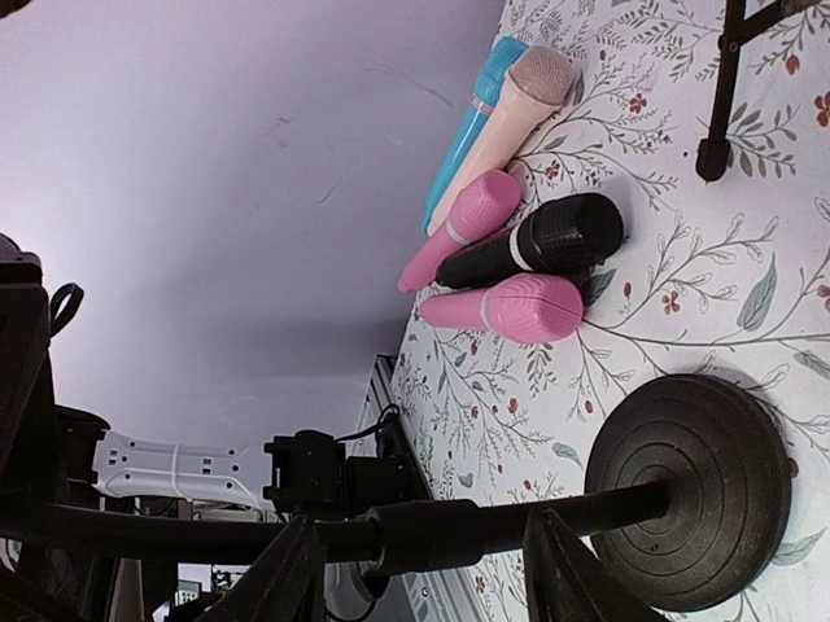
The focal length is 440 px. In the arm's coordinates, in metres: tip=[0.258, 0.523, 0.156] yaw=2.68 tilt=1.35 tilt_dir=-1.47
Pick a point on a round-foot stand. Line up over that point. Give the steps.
Round-foot stand: at (686, 493)
Where the gripper would land: (722, 495)
Gap right in the picture ≈ -0.016 m
Gap up in the picture ≈ 0.005 m
Picture right, in the arm's axes = (cos(yaw), sin(yaw)) = (cos(2.68), sin(2.68)) = (-0.895, 0.445)
Picture up, in the arm's axes = (-sin(yaw), cos(yaw)) = (-0.445, -0.895)
Move = gap right * picture right + gap up * picture up = -0.016 * (-0.895, 0.445) + 0.005 * (-0.445, -0.895) = (0.012, -0.012) m
Goal = tip + move = (0.258, 0.523) + (0.012, -0.012) = (0.270, 0.511) m
Distance to move = sqrt(0.012^2 + (-0.012)^2) = 0.017 m
Lined up before moving (within 0.02 m)? 0.017 < 0.02, so yes
